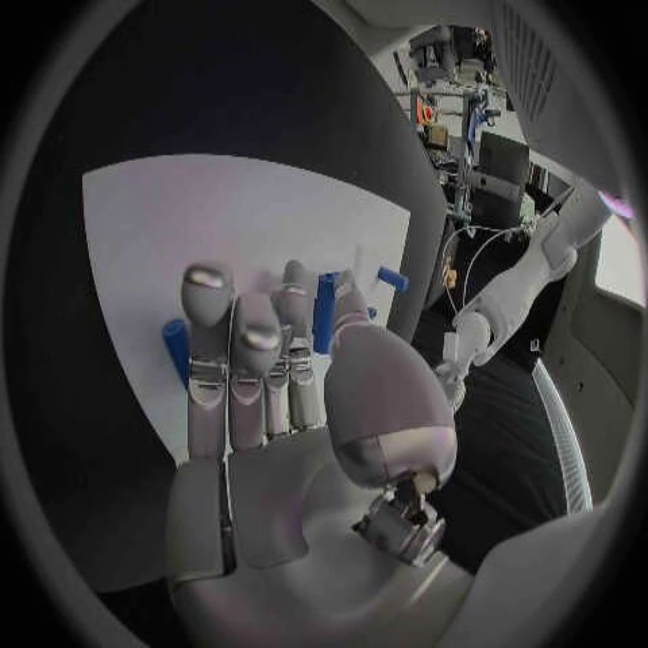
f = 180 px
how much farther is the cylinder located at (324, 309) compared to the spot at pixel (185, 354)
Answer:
Just about 2.5 inches.
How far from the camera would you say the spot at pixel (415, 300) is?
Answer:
Roughly 19.6 inches from the viewpoint.
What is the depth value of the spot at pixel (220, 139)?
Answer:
Maybe 3.0 inches.
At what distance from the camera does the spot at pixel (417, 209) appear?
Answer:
About 11.8 inches from the camera.
